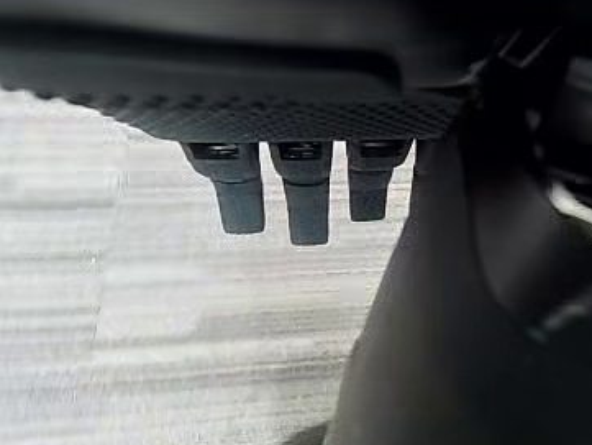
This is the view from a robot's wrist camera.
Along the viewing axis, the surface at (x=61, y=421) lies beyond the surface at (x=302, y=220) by 16.0 in.
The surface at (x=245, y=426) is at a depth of 22.2 in.
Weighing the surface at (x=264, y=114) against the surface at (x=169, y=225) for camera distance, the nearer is the surface at (x=264, y=114).
